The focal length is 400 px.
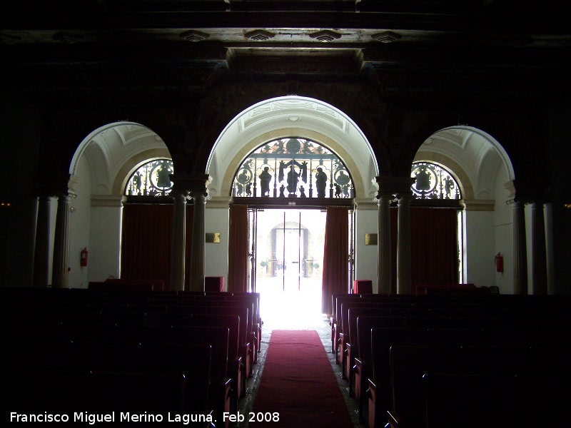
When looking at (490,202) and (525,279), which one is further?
(490,202)

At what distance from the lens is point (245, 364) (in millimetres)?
4336

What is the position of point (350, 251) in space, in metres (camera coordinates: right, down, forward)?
(1.97, 1.14, 12.18)

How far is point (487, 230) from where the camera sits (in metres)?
12.2

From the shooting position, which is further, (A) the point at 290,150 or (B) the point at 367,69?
(A) the point at 290,150

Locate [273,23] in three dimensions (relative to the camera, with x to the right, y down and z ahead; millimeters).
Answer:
(-213, -3448, 7234)

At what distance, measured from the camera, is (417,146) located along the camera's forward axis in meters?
8.69

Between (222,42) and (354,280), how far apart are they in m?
6.79

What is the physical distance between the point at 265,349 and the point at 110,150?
8.21 m

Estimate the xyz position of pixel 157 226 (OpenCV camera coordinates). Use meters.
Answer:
(-3.93, 0.38, 12.25)

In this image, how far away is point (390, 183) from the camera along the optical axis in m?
8.57

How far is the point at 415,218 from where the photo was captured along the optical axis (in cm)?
1245

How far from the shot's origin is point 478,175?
39.7 ft

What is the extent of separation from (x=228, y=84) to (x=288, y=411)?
7004 millimetres

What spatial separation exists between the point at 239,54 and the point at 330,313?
7.09m

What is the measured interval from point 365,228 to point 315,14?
21.2 feet

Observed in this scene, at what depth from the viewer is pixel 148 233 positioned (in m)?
12.2

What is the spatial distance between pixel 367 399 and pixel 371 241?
8.00 metres

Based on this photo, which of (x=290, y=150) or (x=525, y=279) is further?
(x=290, y=150)

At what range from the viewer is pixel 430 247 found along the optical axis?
12359 mm

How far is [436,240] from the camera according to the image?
1238 cm
